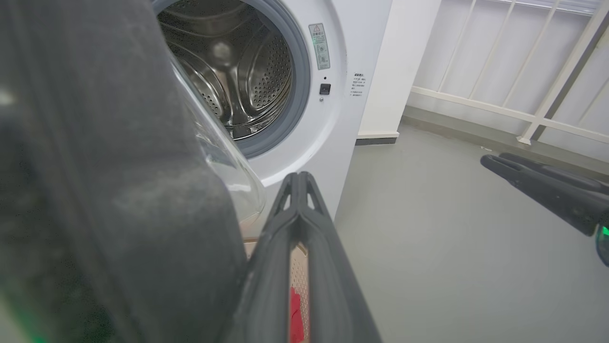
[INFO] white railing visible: Yes
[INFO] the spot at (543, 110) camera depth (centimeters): 142.7
